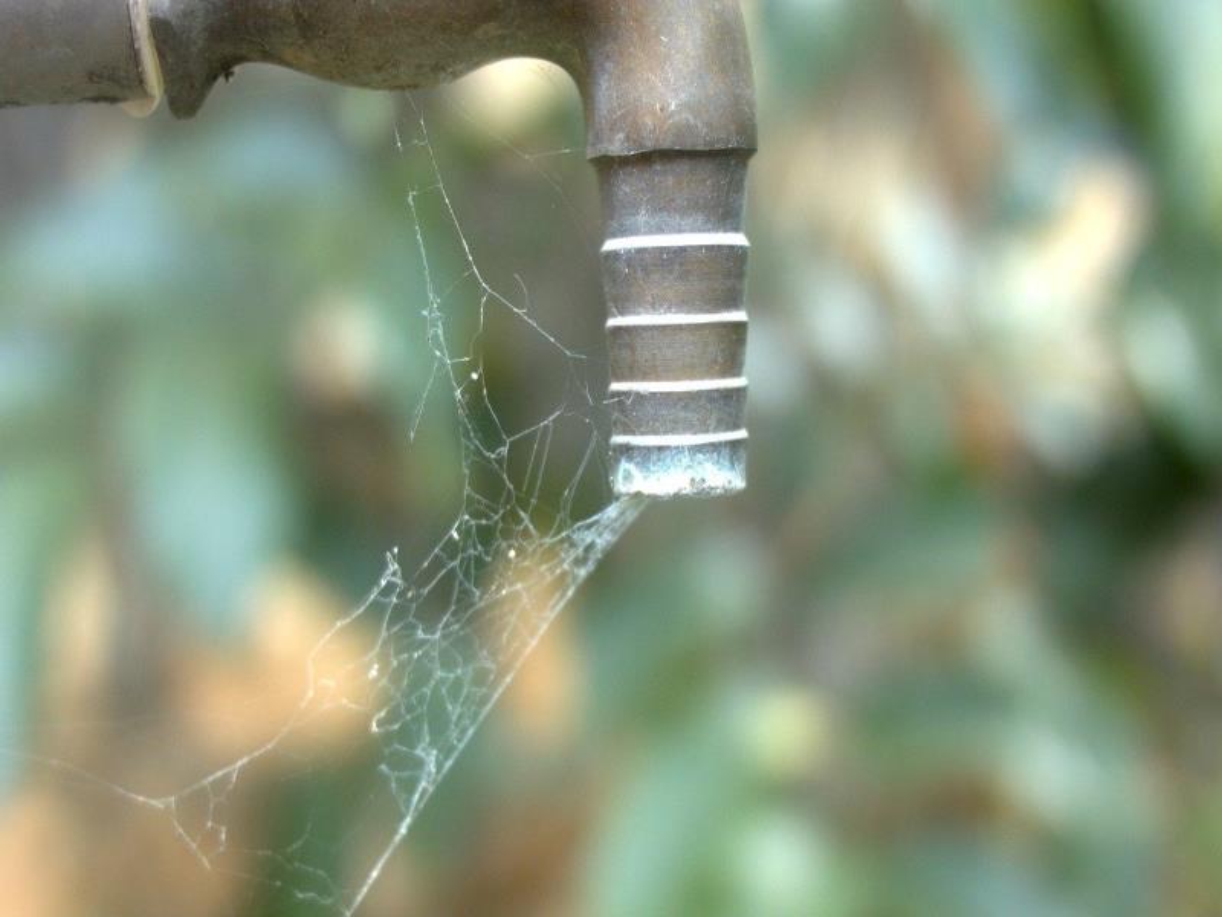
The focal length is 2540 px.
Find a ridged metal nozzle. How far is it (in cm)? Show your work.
Location: (677, 321)
Edge pixels: (674, 153), (677, 495)
Span in pixels = √((677 - 674)² + (495 - 153)²) = 342 px
Physical span ≈ 3.5 cm
Depth = focal length × physical span / span in pixels = 2540 × 3.5 / 342 = 26.0 cm
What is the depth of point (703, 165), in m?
0.260
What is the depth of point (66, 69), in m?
0.252
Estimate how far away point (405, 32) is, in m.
0.255
